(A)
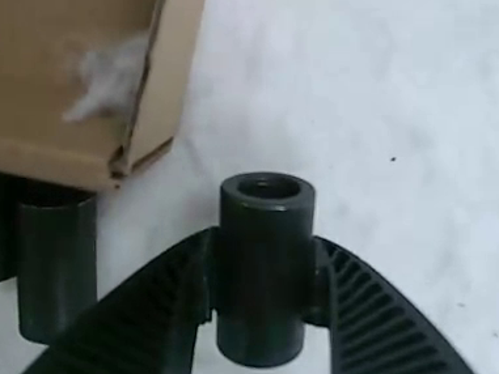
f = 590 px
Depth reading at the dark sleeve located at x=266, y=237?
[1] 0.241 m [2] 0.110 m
2
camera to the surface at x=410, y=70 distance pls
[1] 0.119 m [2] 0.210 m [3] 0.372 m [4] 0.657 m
1
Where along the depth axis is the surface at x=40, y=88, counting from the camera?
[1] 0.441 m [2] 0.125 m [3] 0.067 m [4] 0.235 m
2
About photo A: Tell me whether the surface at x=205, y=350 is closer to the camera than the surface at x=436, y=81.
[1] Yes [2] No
2
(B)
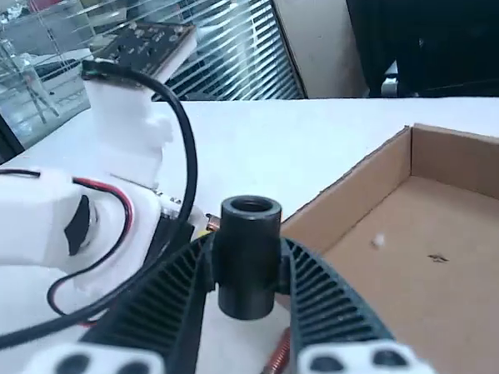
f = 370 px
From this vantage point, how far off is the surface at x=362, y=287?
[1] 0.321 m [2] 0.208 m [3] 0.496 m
2
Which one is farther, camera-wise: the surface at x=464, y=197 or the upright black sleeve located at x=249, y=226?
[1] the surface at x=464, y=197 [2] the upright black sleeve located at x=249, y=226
1
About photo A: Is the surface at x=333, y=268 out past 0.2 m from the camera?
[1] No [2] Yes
1
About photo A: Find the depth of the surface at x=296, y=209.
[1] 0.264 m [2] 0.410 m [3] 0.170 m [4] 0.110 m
4
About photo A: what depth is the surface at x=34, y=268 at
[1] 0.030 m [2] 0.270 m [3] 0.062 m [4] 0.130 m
4
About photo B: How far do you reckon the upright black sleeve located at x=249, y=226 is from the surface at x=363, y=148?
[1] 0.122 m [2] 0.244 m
2
